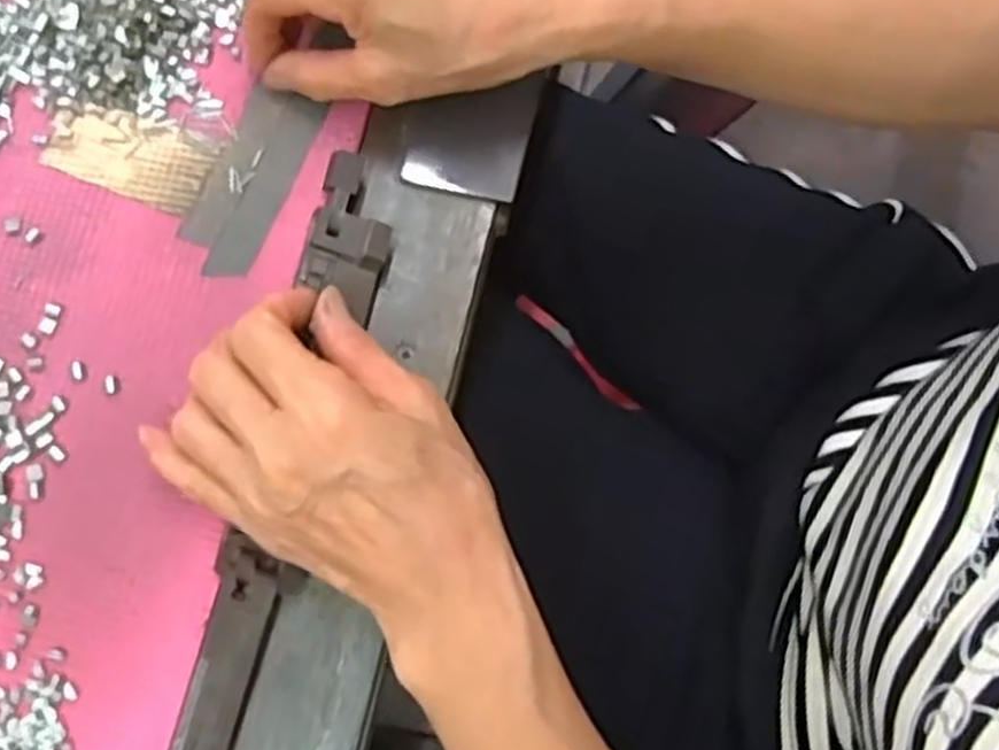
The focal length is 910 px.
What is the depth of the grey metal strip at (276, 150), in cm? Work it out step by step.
Edges: (333, 25), (205, 276)
Physical span ≈ 12.1 cm
Apparent span = √((333 − 205)² + (276 − 25)²) = 282 px
Distance = focal length × physical span ÷ apparent span = 910 × 12.1 ÷ 282 = 39.0 cm
